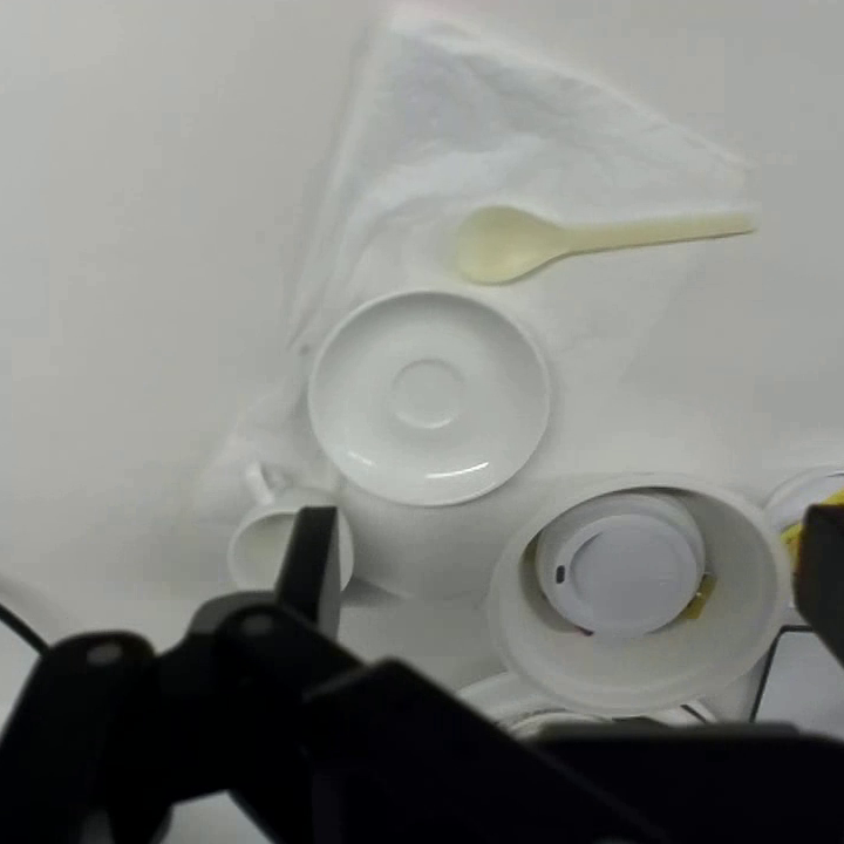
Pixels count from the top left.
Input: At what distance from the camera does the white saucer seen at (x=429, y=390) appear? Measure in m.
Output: That's 0.435 meters.
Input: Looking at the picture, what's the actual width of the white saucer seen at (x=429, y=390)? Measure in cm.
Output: Probably around 12.2 centimeters.
